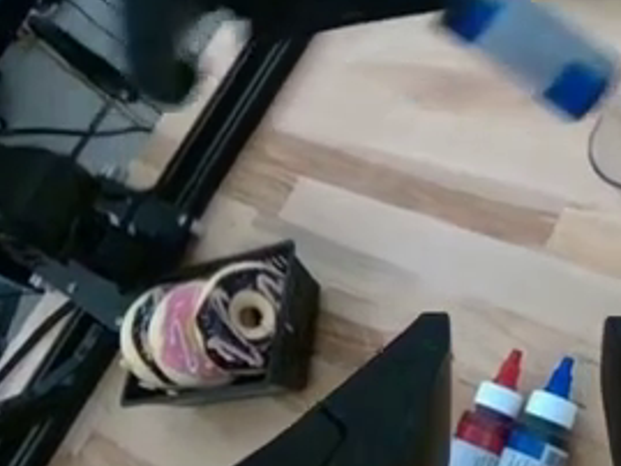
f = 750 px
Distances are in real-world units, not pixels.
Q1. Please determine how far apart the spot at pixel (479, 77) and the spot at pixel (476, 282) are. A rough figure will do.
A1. Around 0.19 m.

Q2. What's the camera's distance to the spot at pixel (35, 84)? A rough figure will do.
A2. Around 3.51 m.

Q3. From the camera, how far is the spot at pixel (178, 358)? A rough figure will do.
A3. Around 0.59 m.

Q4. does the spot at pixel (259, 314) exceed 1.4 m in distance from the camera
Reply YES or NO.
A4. NO.

